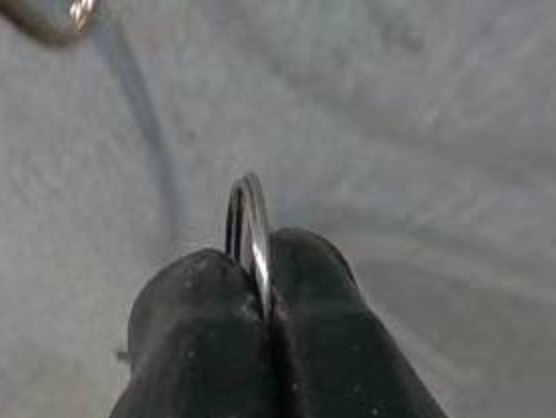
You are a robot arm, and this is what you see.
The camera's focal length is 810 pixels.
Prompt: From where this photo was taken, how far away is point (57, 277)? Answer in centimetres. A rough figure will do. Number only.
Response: 16

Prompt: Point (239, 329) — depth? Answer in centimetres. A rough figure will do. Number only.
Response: 8

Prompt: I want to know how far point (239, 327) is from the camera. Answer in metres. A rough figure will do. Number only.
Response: 0.08

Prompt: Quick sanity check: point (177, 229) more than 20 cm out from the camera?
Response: No.

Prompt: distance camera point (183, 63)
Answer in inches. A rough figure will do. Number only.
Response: 4

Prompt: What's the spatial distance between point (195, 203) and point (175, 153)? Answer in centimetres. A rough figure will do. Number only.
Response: 1

